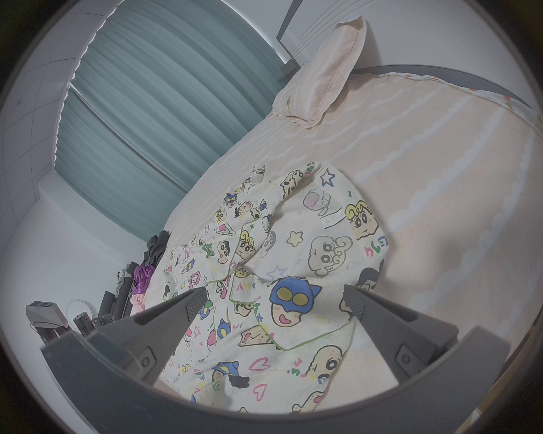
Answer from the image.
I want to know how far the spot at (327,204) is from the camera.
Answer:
18 cm
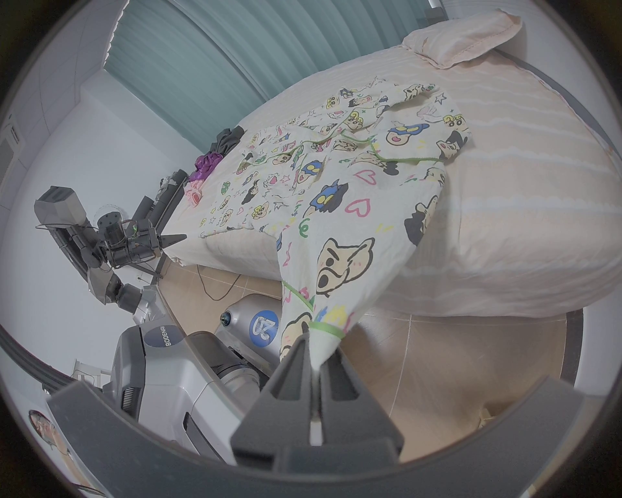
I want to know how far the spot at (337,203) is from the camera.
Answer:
14 cm
